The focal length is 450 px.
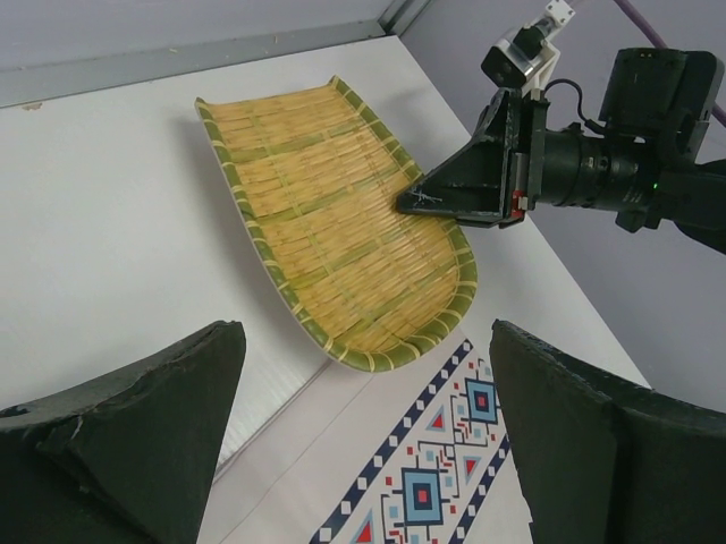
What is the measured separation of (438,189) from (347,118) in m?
0.091

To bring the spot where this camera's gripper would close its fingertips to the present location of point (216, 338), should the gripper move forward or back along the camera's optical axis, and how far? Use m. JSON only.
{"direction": "back", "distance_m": 0.025}

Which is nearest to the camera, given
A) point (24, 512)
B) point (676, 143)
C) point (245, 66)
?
point (24, 512)

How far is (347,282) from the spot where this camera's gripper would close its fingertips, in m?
0.158

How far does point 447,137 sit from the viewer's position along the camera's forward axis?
1.616ft

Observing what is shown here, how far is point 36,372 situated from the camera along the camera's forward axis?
0.197 meters

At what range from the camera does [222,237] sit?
27.9 centimetres

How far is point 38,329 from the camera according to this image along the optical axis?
20.4cm

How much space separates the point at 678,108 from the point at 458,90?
29.2 centimetres

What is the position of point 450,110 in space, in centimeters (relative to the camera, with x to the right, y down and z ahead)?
(10.3, -19.5, 52.1)

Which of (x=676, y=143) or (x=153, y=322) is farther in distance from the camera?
(x=676, y=143)

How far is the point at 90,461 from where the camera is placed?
6.9 centimetres

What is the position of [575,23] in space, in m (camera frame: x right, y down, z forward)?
(0.222, -0.265, 0.459)

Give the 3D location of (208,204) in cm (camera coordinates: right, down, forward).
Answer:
(-9.9, -4.6, 28.2)

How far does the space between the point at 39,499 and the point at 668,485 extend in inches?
3.42

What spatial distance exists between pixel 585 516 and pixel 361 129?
317mm

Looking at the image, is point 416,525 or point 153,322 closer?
point 153,322

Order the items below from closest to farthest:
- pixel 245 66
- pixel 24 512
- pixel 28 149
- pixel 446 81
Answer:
pixel 24 512 < pixel 28 149 < pixel 245 66 < pixel 446 81

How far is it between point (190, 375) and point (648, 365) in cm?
64.8

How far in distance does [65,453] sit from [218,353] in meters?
0.064

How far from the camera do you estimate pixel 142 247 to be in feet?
0.810

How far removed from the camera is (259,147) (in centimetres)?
30.0

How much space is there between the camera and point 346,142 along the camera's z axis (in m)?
0.344

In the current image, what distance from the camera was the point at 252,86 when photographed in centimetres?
34.6

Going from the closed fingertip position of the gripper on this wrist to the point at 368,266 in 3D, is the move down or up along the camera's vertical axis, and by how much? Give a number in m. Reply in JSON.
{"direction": "up", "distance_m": 0.025}

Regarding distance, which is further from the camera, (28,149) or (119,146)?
(119,146)

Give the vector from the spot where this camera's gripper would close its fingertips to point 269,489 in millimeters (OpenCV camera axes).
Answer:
(-50, 95, 85)
